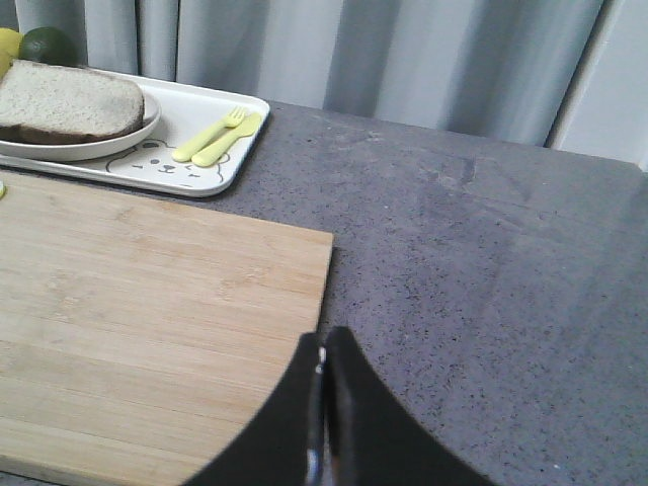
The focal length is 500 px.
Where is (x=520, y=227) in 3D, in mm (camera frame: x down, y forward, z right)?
(-4, 515, 206)

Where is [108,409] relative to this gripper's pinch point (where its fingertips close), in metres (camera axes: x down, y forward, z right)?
(0.062, 0.149, -0.115)

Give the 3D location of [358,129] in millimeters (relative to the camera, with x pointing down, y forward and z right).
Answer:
(-139, 679, 52)

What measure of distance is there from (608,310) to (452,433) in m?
0.208

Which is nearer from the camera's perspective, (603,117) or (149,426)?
(149,426)

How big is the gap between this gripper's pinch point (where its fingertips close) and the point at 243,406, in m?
0.179

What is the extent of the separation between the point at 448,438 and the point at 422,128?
50.6 centimetres

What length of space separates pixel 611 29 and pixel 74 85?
621mm

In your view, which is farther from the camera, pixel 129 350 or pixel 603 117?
pixel 603 117

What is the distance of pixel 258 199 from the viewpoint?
49.0 centimetres

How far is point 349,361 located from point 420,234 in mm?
394

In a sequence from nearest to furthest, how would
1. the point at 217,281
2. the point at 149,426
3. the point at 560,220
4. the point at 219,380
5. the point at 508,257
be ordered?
1. the point at 149,426
2. the point at 219,380
3. the point at 217,281
4. the point at 508,257
5. the point at 560,220

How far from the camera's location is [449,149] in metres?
0.661

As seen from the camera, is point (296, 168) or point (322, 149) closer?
point (296, 168)

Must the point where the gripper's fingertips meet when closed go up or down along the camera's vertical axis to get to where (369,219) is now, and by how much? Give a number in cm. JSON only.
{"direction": "up", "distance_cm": 4.4}

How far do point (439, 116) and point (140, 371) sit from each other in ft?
1.869

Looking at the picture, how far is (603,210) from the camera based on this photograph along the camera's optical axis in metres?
0.574

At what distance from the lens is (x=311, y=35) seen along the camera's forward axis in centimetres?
69.3

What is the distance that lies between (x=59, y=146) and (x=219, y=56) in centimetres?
34.0

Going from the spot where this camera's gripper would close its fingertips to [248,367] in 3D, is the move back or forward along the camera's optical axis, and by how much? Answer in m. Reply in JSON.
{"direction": "forward", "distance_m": 0.183}

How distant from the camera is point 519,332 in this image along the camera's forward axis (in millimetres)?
382

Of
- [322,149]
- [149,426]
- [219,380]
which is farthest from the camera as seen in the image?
[322,149]

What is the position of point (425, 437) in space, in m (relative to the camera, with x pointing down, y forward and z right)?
(0.029, 0.071, 0.015)

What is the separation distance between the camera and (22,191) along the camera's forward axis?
41.6 centimetres

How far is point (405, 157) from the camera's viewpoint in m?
0.620

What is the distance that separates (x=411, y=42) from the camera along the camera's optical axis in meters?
0.678

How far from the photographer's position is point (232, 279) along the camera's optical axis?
1.192 feet
